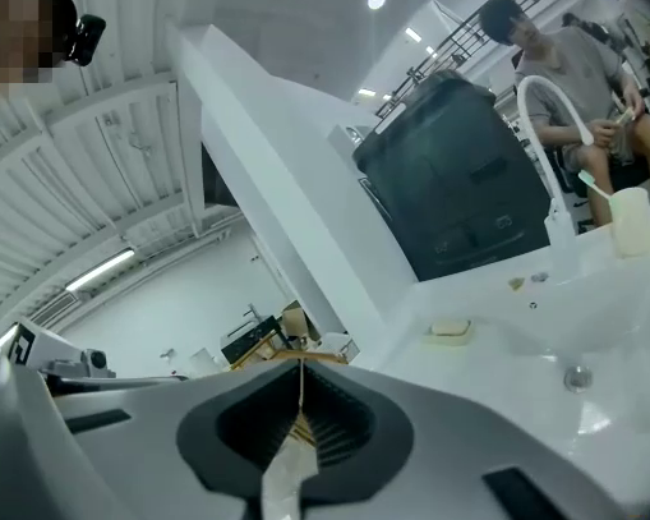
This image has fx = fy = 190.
How much distance separates the camera from the point at (296, 260) (m)? 1.37
Pick the nearer of the point at (262, 225) and the soap @ (452, 327). soap @ (452, 327)
How far from the camera would you say the point at (263, 312) is (m)? 3.82
